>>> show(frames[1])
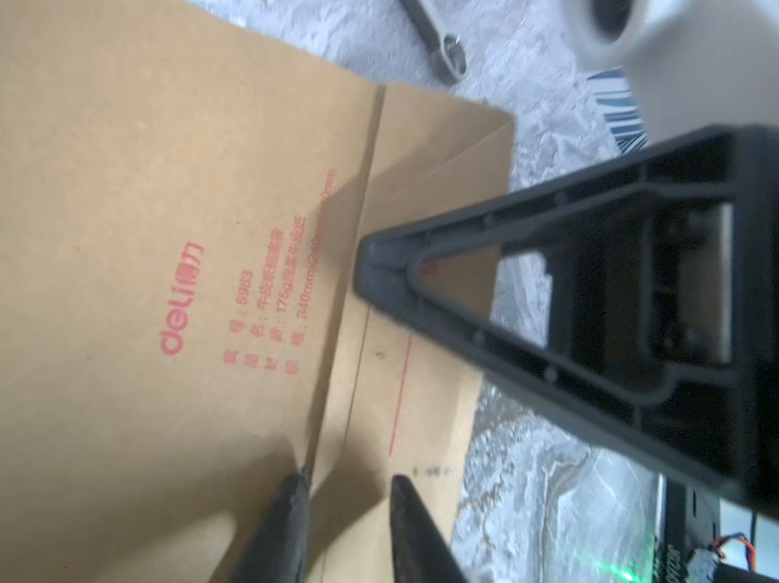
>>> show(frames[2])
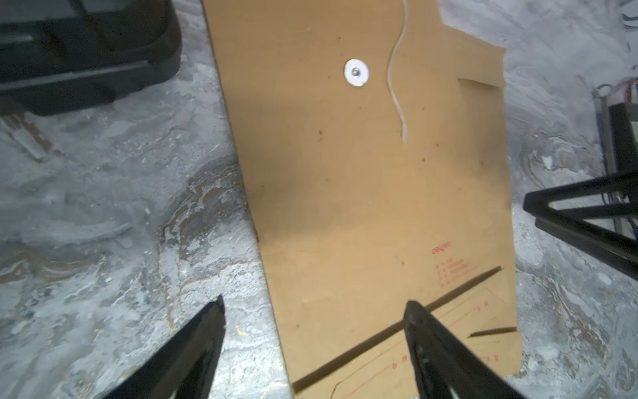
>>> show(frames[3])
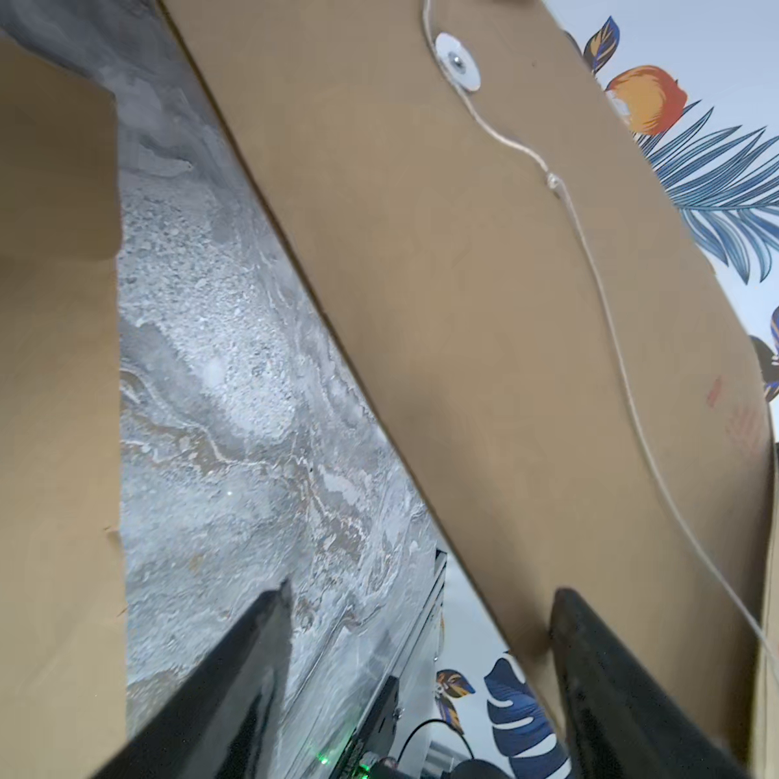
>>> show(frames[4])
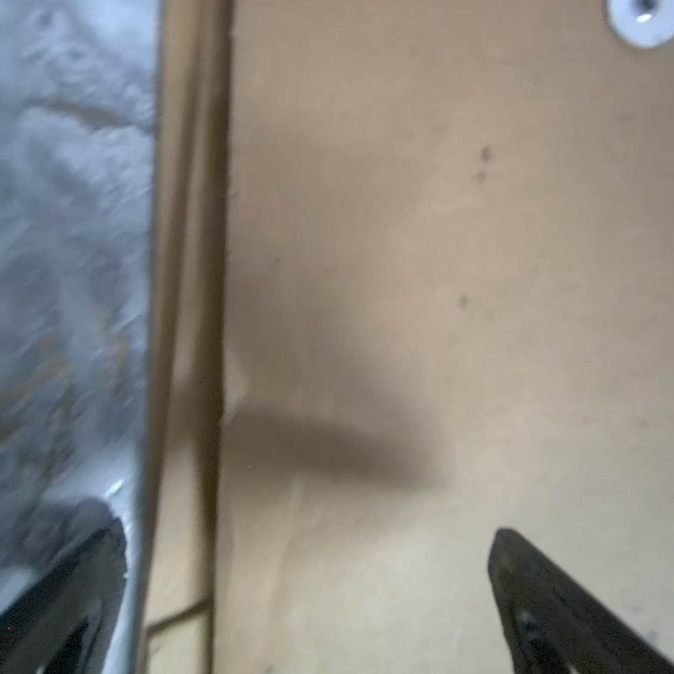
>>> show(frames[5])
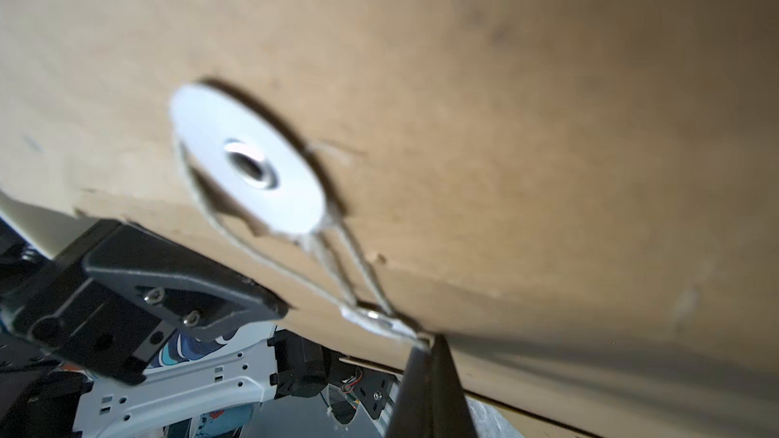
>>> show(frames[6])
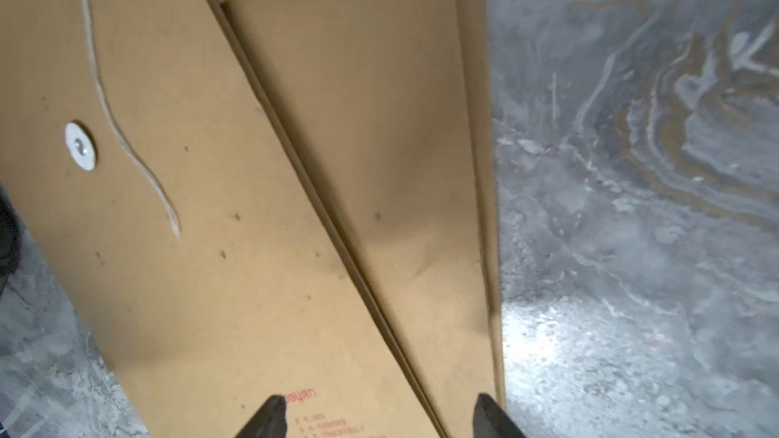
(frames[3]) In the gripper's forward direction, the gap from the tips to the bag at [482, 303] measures 54 millimeters.
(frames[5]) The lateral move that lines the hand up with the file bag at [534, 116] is 10 millimeters right.
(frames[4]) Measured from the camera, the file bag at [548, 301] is 122 millimeters away.
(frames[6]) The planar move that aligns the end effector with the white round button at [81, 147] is 176 millimeters left and 57 millimeters up.
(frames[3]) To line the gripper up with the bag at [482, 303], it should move 17 millimeters right and 48 millimeters up.
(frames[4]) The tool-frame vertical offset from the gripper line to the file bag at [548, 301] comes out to 40 millimeters up.
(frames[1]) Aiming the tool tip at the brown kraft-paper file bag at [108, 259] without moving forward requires 50 millimeters left and 57 millimeters up.
